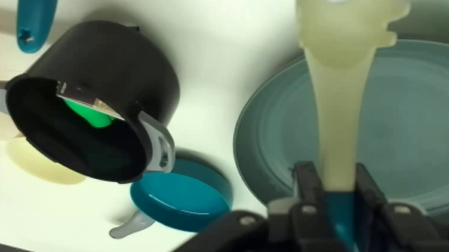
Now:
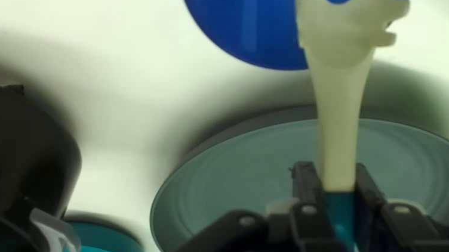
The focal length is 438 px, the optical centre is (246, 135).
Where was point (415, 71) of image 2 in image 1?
out of view
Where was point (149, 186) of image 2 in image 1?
[236, 124]
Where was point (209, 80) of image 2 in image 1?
[282, 17]
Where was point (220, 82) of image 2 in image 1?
[291, 19]
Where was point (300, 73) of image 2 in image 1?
hidden
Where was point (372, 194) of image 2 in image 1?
on the gripper
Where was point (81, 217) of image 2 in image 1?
[181, 153]
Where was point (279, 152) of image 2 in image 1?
hidden
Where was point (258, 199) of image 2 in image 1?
hidden
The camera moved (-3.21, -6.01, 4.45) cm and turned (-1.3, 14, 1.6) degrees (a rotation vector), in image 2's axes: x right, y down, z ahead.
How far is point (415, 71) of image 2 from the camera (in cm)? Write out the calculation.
In image 1: out of view, so can't triangulate
Depth ≈ 27.2 cm
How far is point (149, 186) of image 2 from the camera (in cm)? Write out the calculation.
In image 1: (236, 124)
Lens distortion: small
With the camera's turn undone = (236, 124) rotated by (1.3, -14, -1.6) degrees = (126, 115)
Shift in y = 115 − 186 = -71 px
Pixels from centre = 115 − 135 = -20 px
Depth = (focal length × move down − pixels from centre × move ahead) / shift = (438 × (-6.01) − (-20) × 4.45) / (-71) = (-2632.38 − (-89)) / (-71) = -2543.38 / (-71) = 35.8 cm
